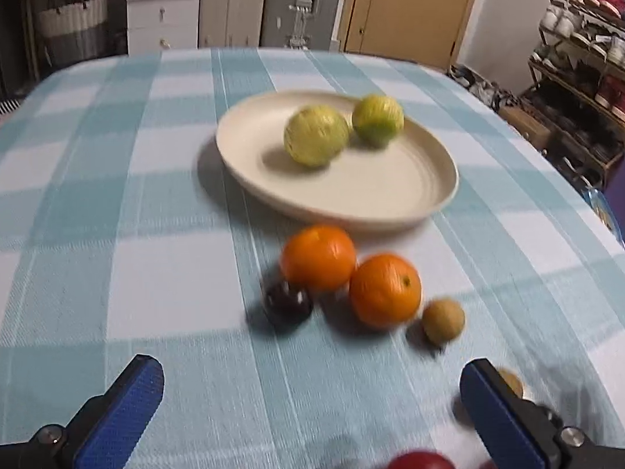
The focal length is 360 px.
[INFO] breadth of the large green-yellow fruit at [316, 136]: 2 inches
